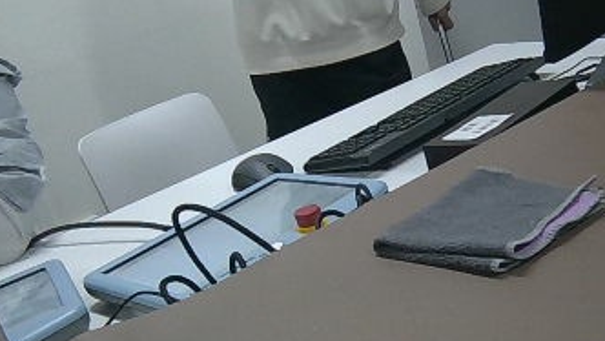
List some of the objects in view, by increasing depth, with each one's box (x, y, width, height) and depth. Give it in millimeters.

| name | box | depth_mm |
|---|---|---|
| black keyboard | [304, 58, 239, 115] | 1156 |
| black computer mouse | [231, 153, 62, 38] | 1169 |
| white chair | [78, 93, 161, 117] | 1742 |

